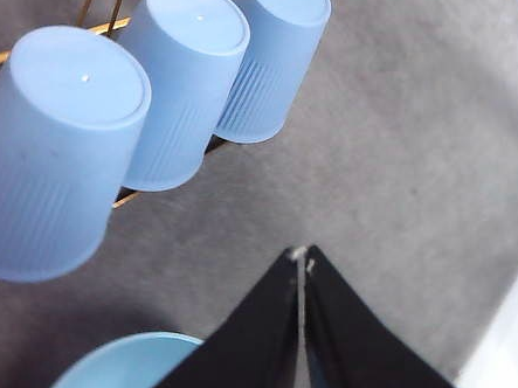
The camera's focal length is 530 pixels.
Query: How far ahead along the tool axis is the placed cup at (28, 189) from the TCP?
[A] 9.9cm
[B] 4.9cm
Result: A
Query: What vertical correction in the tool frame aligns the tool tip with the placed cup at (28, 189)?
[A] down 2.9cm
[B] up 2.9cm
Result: A
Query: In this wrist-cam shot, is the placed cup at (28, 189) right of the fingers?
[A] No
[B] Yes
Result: A
